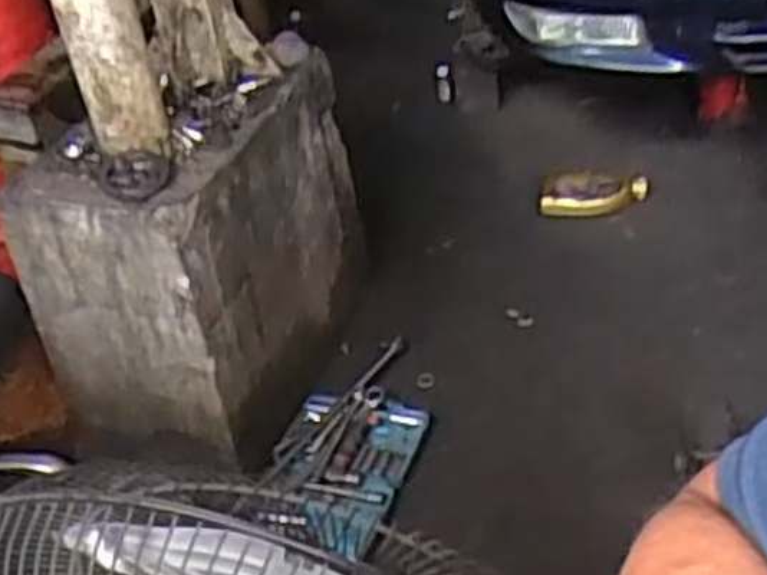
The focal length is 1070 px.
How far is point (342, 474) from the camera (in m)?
1.835
